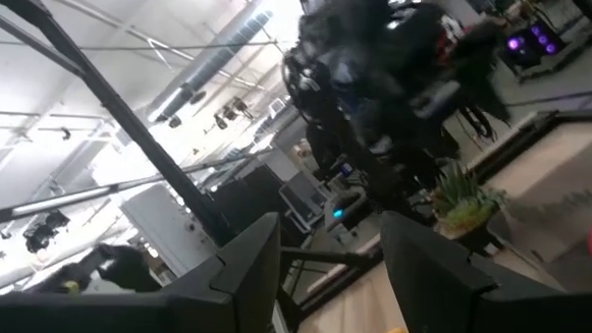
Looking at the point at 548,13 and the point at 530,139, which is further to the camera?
the point at 548,13

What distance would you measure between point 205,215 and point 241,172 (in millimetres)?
4178

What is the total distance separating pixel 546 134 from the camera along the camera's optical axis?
67.3cm

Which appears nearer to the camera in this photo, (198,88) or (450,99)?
(450,99)

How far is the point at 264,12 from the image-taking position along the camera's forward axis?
3.63 meters

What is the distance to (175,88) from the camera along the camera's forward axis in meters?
3.71

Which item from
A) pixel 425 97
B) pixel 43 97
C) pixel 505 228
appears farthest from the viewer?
pixel 43 97

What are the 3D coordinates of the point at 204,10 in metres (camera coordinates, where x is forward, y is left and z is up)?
(3.412, 0.945, 1.609)

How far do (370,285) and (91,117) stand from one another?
3789 mm

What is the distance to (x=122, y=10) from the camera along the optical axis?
272.6 centimetres

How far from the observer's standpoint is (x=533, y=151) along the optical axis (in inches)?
25.81

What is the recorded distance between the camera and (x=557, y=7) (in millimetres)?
3763

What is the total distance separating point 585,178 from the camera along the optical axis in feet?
1.23

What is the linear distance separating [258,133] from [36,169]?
8.728 ft

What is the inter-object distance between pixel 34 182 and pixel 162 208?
4.473 feet

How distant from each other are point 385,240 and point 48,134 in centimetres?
402.8

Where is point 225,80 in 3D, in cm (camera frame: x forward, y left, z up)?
(477.8, 101.0, 123.2)

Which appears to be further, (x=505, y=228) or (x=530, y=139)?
(x=530, y=139)

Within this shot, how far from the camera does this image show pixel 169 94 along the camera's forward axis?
146.75 inches

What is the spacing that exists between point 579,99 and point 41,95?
468.6 centimetres

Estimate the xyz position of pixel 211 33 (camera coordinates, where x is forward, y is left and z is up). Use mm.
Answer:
(3782, 965, 1525)

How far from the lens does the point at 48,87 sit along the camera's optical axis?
283.9cm

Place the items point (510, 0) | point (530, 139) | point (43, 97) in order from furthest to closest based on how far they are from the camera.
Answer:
point (510, 0)
point (43, 97)
point (530, 139)
